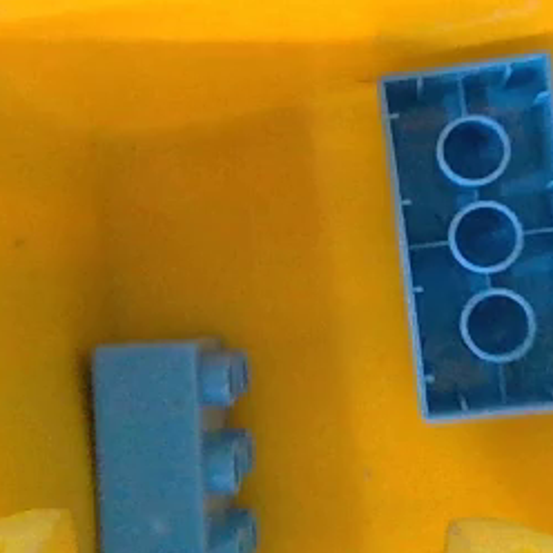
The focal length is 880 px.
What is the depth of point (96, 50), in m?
0.135
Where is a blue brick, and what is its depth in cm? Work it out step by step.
Pixel: (502, 331)
Opposite edges: (465, 68), (512, 411)
Size in the image = sqrt((512 - 465)**2 + (411 - 68)**2) = 346 px
Physical size ~ 6.2 cm
Depth = focal length * physical size / size in the image = 880 * 6.2 / 346 = 15.8 cm
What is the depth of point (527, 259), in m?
0.158
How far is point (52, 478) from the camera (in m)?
0.146
